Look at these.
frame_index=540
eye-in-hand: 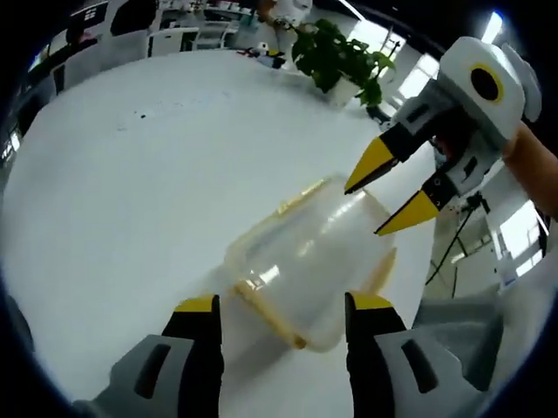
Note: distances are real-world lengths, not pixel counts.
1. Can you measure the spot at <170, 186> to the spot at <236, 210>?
9.2 cm
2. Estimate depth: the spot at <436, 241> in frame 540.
177.6 cm
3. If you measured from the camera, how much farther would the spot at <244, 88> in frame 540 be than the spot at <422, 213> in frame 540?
30.5 cm
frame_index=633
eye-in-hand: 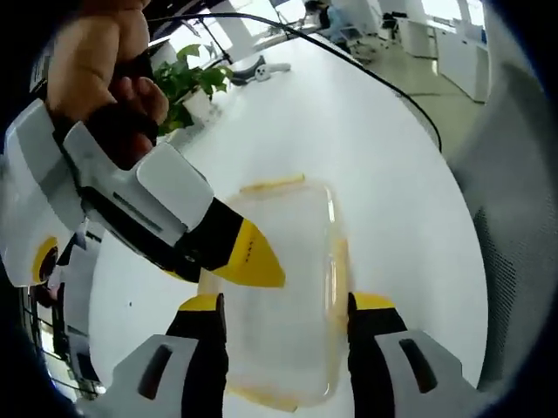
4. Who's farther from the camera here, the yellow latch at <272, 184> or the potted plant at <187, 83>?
the potted plant
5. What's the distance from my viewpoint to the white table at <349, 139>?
24.9 cm
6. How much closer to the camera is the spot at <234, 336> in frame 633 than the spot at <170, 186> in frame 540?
3.0 cm
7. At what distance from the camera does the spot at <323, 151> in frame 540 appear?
35.2 cm
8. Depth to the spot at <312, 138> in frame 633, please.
27.9 cm
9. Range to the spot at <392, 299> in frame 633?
13.4 cm
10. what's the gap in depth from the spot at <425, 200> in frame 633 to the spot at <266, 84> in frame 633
34.9 cm
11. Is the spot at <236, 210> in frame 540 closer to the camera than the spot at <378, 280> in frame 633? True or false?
false
